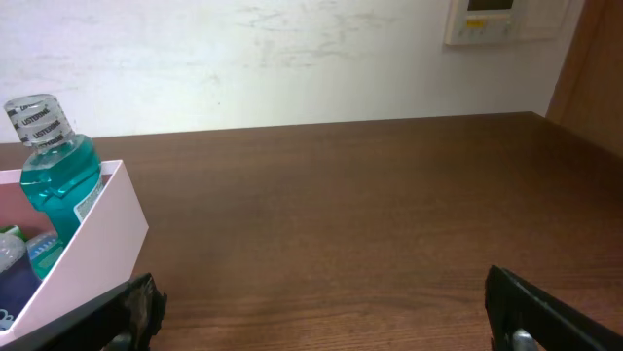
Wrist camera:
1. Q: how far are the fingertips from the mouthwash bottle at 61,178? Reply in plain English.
About 24.1 centimeters straight-line.
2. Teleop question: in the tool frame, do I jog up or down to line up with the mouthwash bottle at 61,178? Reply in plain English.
The gripper should go down.
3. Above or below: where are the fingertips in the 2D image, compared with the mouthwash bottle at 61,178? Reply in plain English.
The fingertips appear below the mouthwash bottle at 61,178 in the 2D image.
